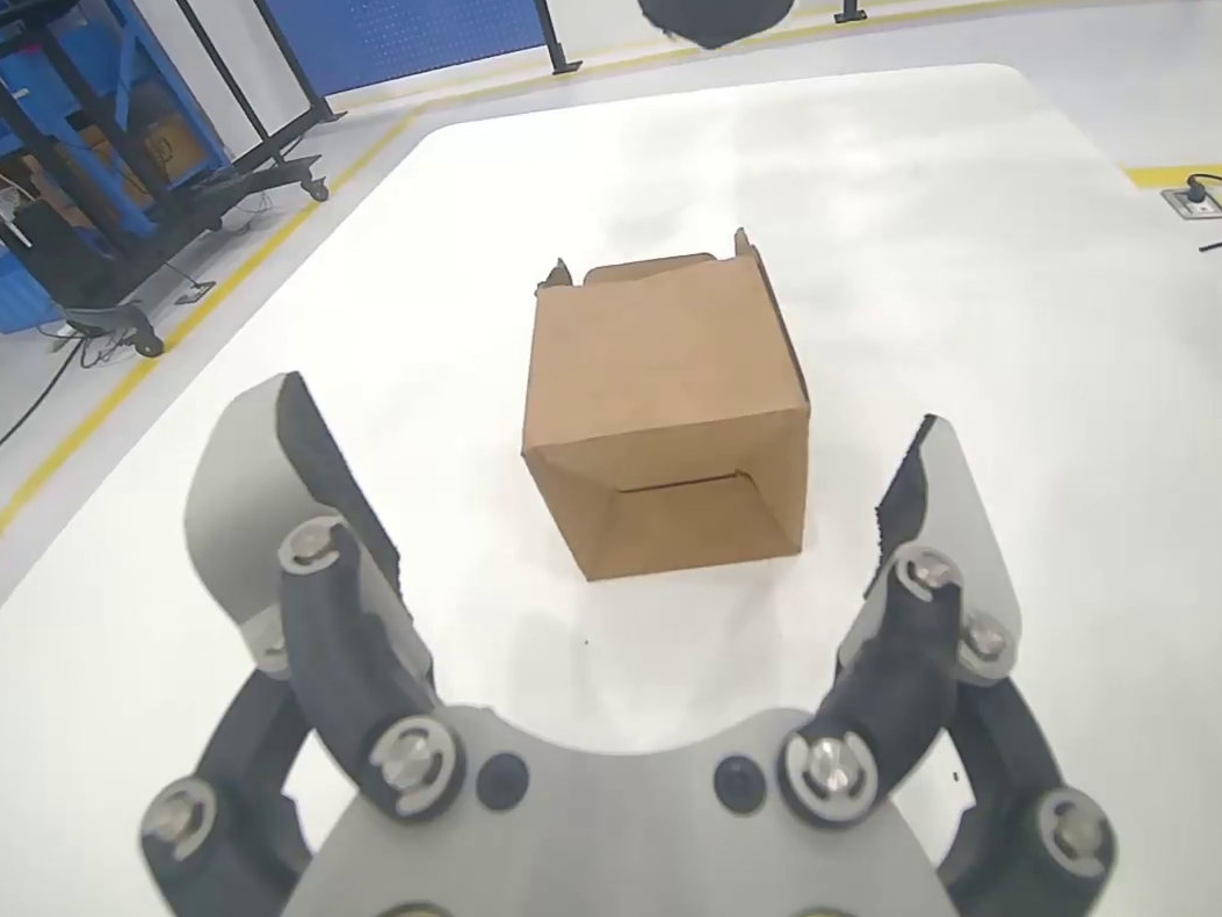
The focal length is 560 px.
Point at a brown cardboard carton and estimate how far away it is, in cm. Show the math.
Pixel: (667, 405)
Opposite edges: (523, 426), (805, 386)
Span in pixels = √((805 − 523)² + (426 − 386)²) = 285 px
Actual span ≈ 8.2 cm
Depth = focal length × actual span ÷ span in pixels = 560 × 8.2 ÷ 285 = 16.1 cm
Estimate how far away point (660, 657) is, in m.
0.18
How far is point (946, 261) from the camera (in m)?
0.31
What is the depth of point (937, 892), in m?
0.05
